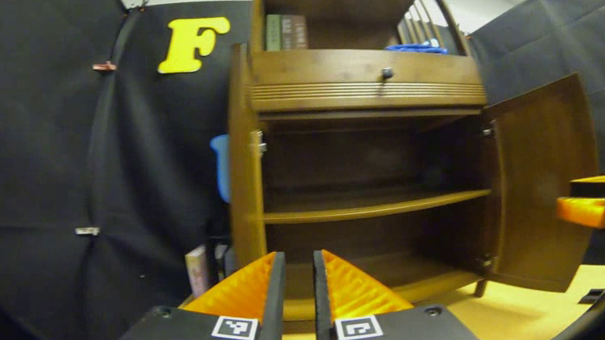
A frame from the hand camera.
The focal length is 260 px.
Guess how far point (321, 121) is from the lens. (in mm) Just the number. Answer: 538
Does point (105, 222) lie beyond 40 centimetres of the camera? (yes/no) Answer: Yes
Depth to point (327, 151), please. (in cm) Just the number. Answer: 83.3
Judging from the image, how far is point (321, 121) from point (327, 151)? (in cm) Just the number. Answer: 30.2
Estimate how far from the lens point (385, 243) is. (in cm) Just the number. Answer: 86.1
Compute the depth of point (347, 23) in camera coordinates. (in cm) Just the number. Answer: 89.8
